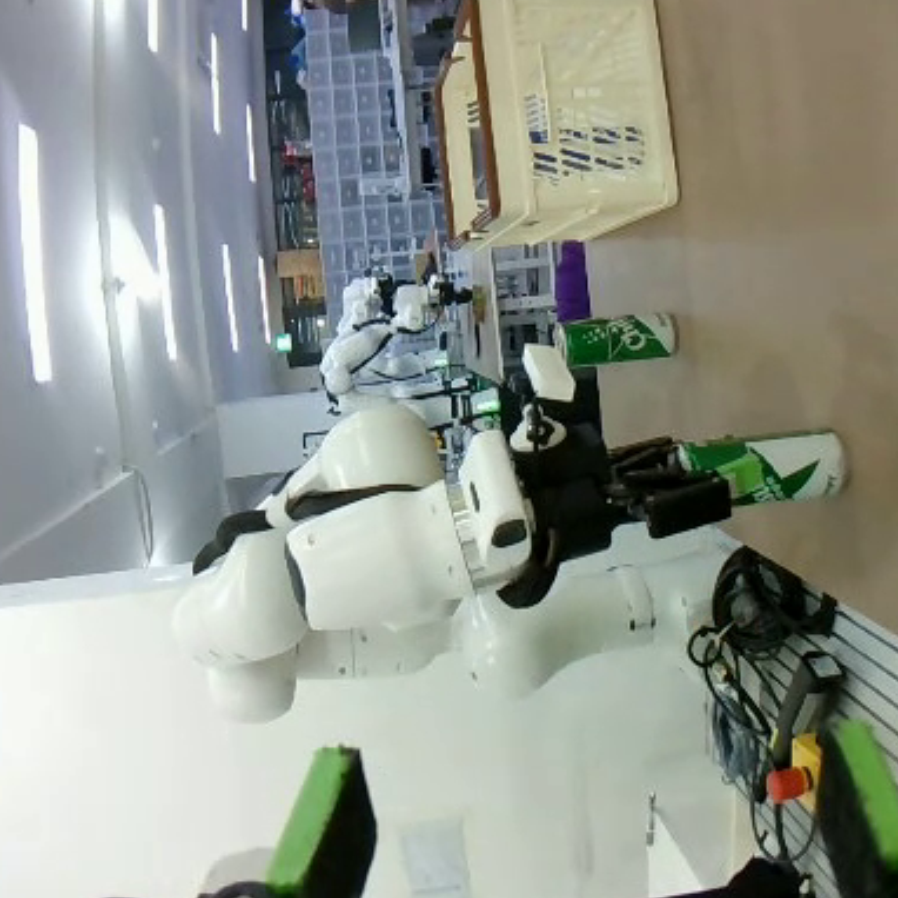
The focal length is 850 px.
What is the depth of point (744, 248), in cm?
74.9
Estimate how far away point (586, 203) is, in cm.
85.5
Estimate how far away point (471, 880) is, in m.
2.229
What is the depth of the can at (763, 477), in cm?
64.8
